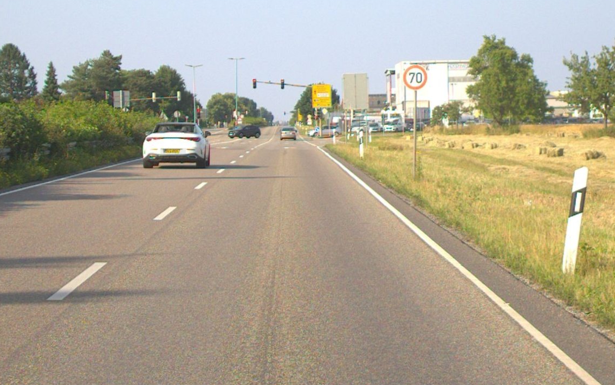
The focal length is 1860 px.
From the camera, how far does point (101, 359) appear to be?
459 inches

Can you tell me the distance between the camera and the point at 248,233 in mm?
23868

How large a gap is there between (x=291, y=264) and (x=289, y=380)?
836 cm

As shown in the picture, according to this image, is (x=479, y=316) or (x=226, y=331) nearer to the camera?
(x=226, y=331)

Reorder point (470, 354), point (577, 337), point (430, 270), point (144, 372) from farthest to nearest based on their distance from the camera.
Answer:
point (430, 270)
point (577, 337)
point (470, 354)
point (144, 372)

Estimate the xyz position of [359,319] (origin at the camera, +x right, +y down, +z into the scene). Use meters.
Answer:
(0.39, 0.95, 14.01)

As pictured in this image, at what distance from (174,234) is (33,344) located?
37.5ft

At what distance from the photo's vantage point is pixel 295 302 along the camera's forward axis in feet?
50.0

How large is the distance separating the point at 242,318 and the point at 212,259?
5.70m

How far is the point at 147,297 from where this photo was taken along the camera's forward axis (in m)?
15.4

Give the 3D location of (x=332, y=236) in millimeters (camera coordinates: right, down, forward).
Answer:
(322, 545, 23398)

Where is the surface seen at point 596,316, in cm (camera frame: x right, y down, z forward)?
(228, 97, 1468)

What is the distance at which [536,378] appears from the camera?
10.8m

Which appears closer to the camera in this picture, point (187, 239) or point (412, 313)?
point (412, 313)

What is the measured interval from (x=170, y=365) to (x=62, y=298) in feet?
14.2

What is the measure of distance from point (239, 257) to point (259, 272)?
1.77m

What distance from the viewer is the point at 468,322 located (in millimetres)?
13773

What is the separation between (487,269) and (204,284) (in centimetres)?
321

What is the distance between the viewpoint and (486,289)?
16329 millimetres

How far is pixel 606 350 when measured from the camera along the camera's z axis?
1219cm

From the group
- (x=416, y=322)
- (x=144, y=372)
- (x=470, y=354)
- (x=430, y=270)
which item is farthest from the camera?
(x=430, y=270)

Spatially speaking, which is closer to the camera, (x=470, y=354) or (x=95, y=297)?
(x=470, y=354)

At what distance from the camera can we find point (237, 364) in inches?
448
